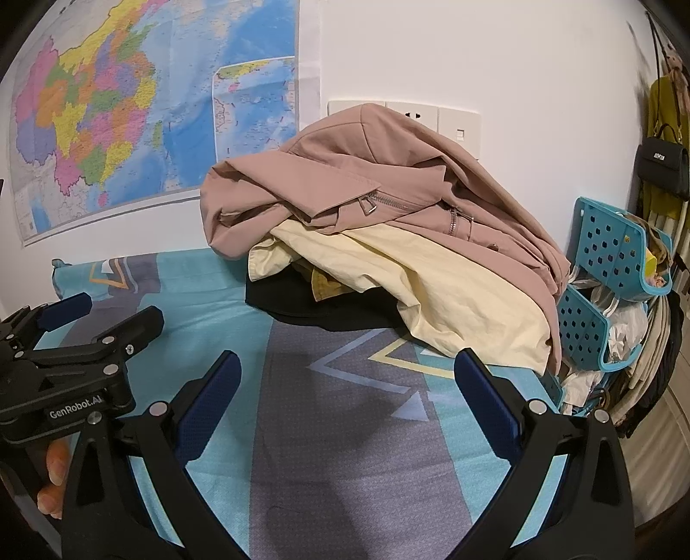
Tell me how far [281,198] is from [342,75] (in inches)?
8.81

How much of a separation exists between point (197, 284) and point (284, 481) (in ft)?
1.188

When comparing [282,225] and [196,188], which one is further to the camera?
[196,188]

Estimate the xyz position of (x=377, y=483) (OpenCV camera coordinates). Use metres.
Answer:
(0.023, 0.156, 0.162)

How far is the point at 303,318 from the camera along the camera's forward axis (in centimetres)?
32.5

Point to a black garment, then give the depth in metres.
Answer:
(311, 310), 0.326 metres

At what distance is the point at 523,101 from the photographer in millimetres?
321

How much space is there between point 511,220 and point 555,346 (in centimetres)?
18.8

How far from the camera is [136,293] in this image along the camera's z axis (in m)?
0.392

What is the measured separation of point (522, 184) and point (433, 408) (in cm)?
43.7

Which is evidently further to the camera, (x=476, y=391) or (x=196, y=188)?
(x=196, y=188)

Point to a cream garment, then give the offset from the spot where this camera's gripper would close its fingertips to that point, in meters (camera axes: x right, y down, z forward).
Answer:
(453, 293), offset (0.101, -0.024, 0.113)

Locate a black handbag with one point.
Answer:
[662, 166]

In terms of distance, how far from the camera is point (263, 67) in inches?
11.11

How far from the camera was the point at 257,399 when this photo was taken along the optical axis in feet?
0.767

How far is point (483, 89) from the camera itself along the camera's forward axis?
1.039ft

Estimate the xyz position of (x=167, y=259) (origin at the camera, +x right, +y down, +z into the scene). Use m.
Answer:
(-0.328, -0.039, 0.410)

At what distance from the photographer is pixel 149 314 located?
11.9 centimetres

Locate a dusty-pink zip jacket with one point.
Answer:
(388, 181)

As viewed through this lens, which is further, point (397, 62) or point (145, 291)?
point (145, 291)

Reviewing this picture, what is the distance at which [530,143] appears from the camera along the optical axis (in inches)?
14.33
